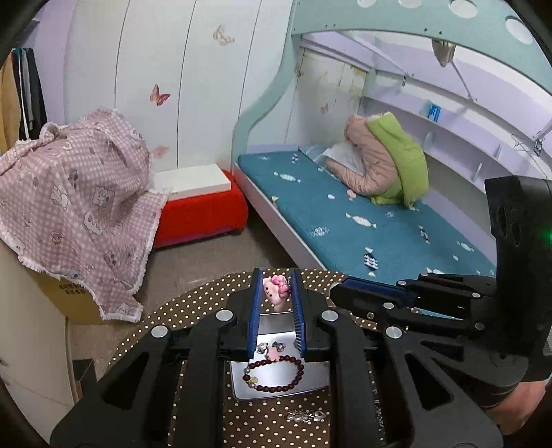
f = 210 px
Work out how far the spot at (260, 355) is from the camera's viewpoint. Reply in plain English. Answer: Along the camera's viewing axis, the spot at (260, 355) is 22.9 cm out.
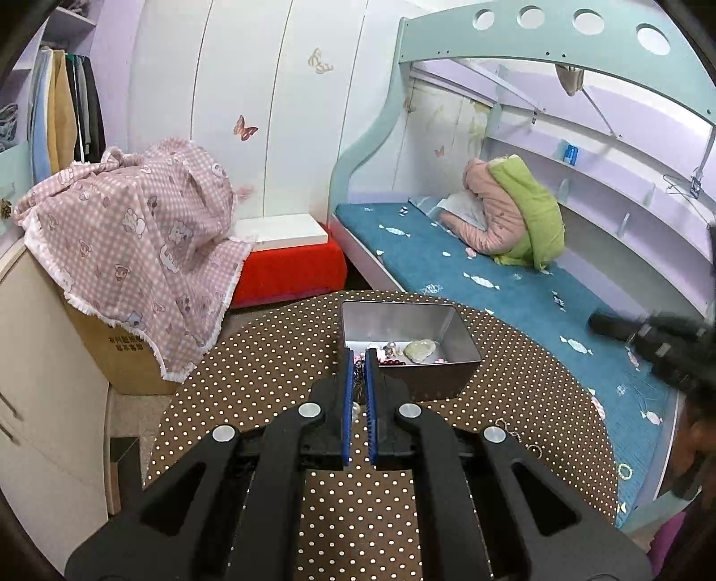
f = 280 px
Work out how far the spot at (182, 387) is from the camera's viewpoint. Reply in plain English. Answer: Along the camera's viewing axis, the spot at (182, 387) is 24.5 cm out.
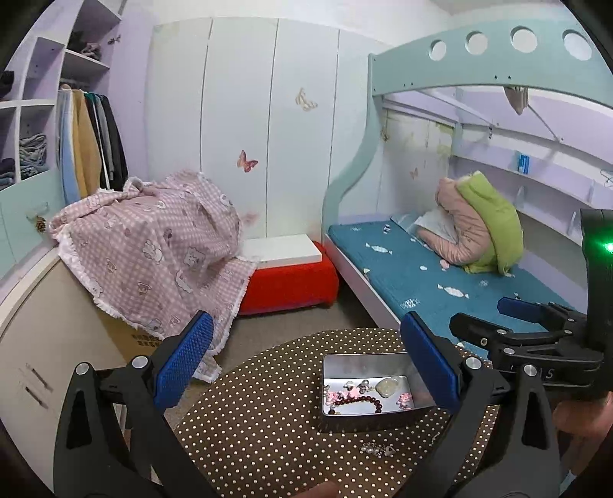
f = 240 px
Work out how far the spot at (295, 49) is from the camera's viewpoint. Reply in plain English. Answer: Along the camera's viewing axis, the spot at (295, 49) is 104.0 cm out.
